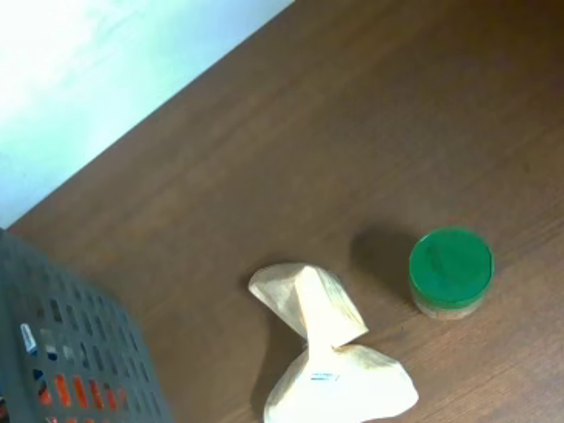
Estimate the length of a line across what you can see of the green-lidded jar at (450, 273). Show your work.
True size ≈ 6.4 cm
Edges: (410, 273), (493, 273)
Size in pixels = 493 − 410 = 83 px
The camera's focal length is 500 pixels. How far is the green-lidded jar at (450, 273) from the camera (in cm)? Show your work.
Depth = focal length × true size / size in pixels = 500 × 6.4 / 83 = 38.6 cm
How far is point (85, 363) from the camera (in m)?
0.40
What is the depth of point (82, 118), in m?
0.62
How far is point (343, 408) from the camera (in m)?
0.45
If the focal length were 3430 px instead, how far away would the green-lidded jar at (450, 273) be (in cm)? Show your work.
Depth = focal length × true size / size in pixels = 3430 × 6.4 / 83 = 264.5 cm
